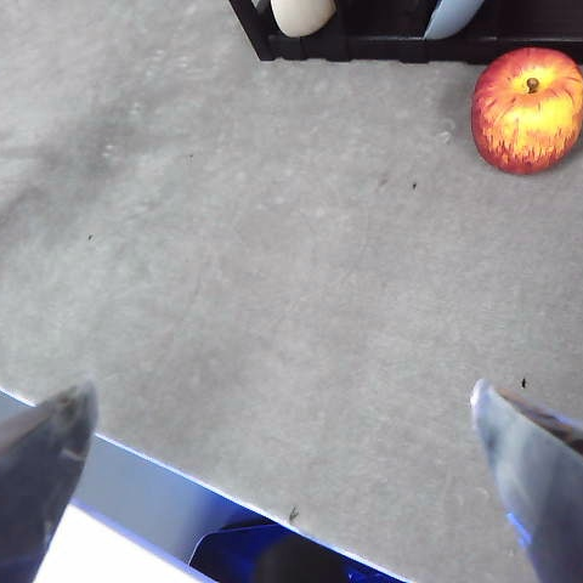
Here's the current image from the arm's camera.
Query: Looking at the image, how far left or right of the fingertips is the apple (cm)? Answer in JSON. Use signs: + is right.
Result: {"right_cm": 14.7}
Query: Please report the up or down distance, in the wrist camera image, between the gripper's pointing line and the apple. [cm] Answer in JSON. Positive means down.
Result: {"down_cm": -5.3}
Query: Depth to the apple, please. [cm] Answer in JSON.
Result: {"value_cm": 33.7}
